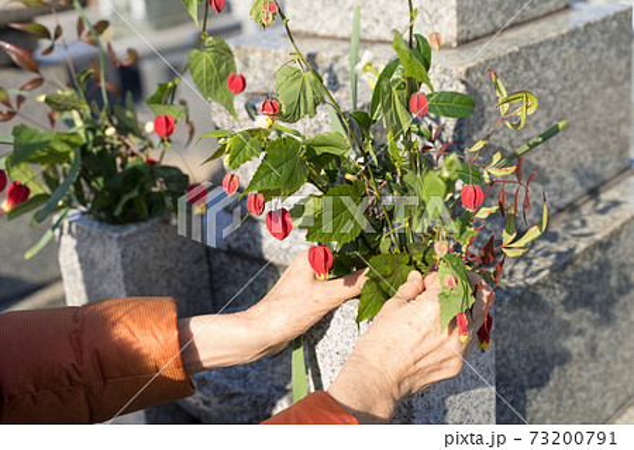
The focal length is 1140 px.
| depth at the gray stone block located at (133,263) | 1.4 m. |
| the green leaf located at (354,55) distance from viewpoint | 1.1 m. |
